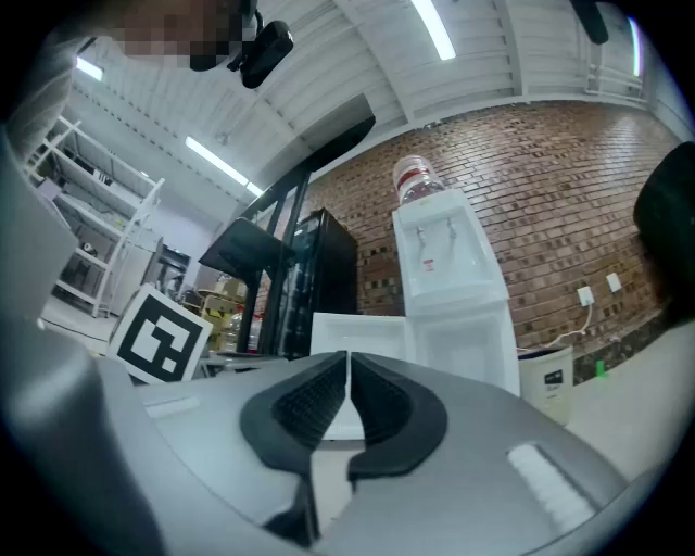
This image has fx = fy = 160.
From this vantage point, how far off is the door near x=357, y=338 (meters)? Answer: 0.463 meters
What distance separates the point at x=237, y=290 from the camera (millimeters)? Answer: 1668 millimeters
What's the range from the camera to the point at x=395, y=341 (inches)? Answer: 18.0 inches
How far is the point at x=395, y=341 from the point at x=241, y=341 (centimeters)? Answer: 61.8 centimeters
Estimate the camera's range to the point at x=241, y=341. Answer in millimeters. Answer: 597 millimeters
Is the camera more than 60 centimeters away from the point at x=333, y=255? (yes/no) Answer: yes
